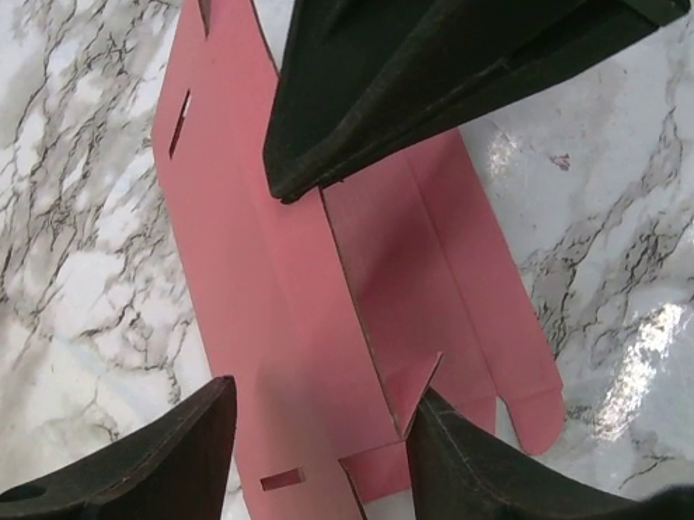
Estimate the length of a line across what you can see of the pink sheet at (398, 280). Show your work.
Actual size ≈ 12.0 cm
Opposite edges: (202, 333), (507, 251)
Size in the image = sqrt((507 - 202)^2 + (333 - 251)^2) = 316 px
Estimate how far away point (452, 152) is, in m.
0.22
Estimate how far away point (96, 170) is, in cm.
25.6
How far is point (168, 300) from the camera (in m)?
0.24
